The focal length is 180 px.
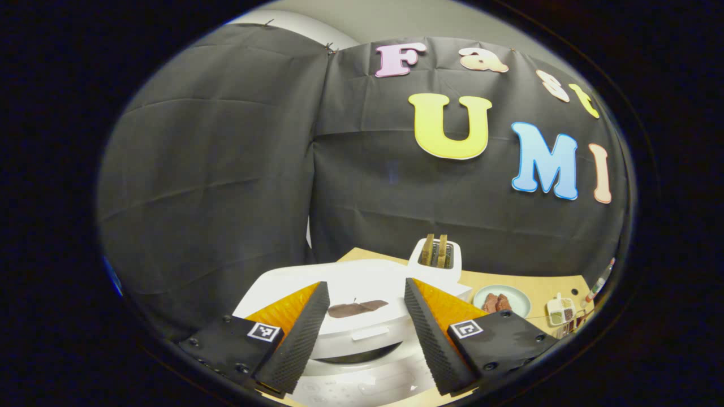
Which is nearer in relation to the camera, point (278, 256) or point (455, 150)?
point (455, 150)

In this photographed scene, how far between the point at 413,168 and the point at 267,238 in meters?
0.743

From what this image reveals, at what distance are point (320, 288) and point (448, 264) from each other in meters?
0.405

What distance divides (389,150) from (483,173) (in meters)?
0.402

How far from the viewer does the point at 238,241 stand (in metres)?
0.637

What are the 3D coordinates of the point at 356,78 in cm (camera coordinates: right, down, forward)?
(-3.8, -76.8, 72.8)

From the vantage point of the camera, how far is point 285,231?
0.821 meters

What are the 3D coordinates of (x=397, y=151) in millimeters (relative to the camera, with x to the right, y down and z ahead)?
(140, -263, 712)

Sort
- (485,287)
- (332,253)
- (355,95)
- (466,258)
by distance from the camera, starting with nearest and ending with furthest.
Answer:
(485,287), (466,258), (355,95), (332,253)

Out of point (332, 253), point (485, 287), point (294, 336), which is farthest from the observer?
point (332, 253)

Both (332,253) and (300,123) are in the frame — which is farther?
(332,253)

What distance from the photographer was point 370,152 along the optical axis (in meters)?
0.769

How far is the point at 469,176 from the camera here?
60.1cm

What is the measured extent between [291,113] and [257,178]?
398mm

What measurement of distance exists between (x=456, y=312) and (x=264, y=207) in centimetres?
81.8

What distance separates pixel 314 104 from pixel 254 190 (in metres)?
0.594

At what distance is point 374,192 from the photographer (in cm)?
79.3

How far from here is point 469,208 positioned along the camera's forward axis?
625mm

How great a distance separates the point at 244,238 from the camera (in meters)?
0.657

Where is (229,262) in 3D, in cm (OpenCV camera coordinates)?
(-59.5, 28.1, 59.9)

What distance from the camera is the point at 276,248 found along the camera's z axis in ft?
2.603

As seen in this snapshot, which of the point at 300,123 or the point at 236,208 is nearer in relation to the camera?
the point at 236,208

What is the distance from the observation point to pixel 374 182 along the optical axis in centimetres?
78.6
